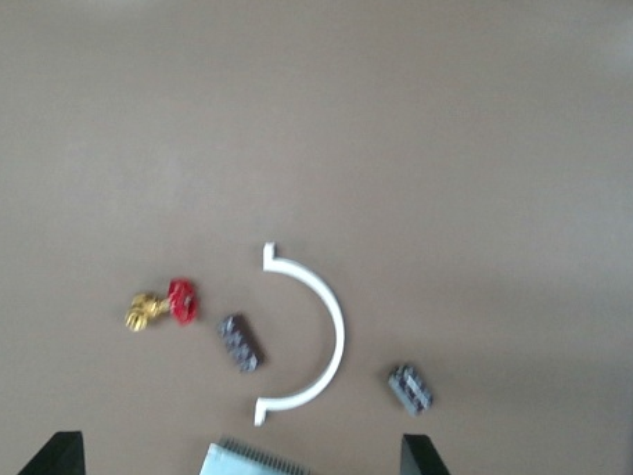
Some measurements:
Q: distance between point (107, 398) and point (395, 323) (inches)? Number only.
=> 13.7
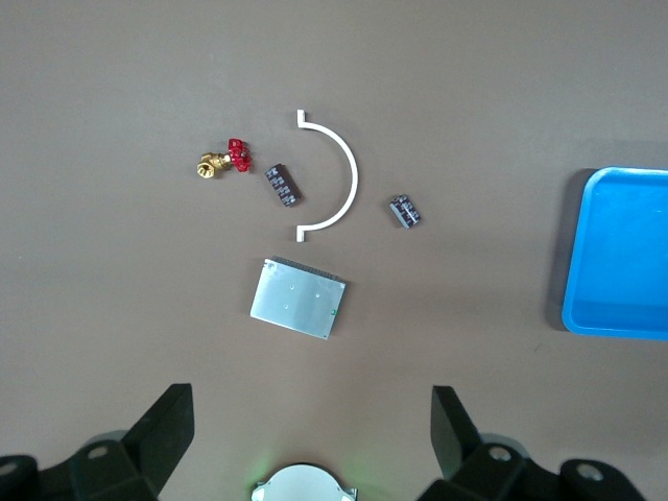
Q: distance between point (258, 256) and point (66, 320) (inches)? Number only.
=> 14.1
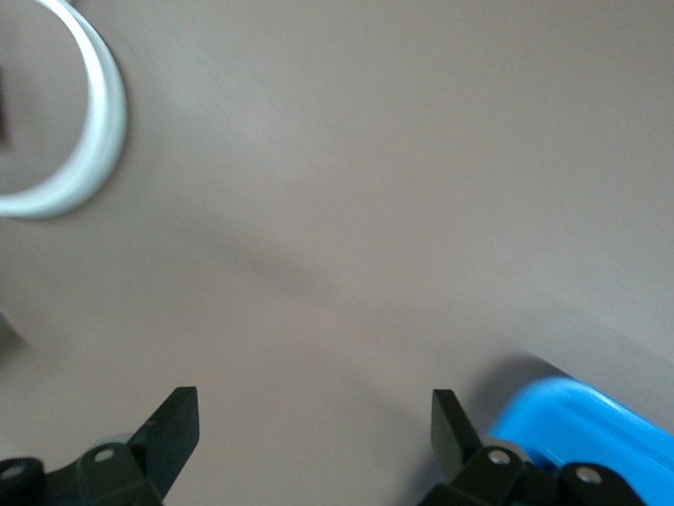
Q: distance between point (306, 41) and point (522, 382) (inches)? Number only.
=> 11.5
